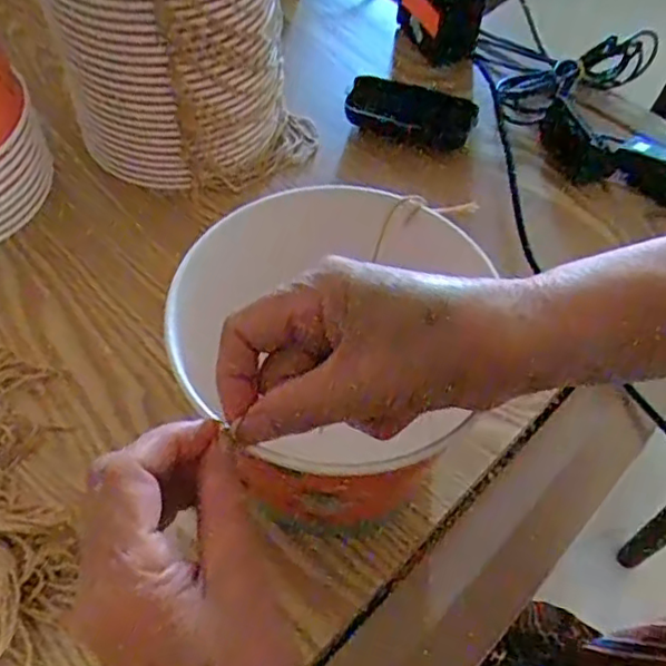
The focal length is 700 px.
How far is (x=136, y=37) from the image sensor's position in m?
0.46

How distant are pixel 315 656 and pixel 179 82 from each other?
373 mm

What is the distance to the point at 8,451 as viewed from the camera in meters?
0.42

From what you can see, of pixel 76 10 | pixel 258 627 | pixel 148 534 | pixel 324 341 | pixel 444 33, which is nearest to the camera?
pixel 148 534

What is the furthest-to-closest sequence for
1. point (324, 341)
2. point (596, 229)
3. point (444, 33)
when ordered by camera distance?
1. point (444, 33)
2. point (596, 229)
3. point (324, 341)

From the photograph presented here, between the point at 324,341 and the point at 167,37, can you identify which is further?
the point at 167,37

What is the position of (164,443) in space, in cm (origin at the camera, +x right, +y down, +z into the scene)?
(-6.5, 4.2, 26.9)

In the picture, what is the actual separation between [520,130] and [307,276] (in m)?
0.41

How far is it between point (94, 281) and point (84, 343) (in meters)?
0.06

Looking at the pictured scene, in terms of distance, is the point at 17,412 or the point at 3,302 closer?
the point at 17,412

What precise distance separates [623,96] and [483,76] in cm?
16.4

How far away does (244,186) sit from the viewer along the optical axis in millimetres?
559

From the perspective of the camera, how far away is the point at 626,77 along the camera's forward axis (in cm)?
68.5

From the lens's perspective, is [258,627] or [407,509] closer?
[258,627]

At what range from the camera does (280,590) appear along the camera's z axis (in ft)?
1.27

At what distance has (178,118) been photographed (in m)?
0.51

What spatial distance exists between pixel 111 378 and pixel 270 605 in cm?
18.2

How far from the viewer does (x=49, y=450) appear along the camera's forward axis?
0.43m

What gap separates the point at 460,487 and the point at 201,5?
1.124 ft

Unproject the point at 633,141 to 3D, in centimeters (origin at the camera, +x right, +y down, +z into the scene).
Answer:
(25.0, -15.9, 58.4)

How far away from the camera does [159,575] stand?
0.24 meters

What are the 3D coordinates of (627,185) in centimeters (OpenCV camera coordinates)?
(24.1, -12.0, 57.2)

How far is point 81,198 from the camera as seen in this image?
1.812ft
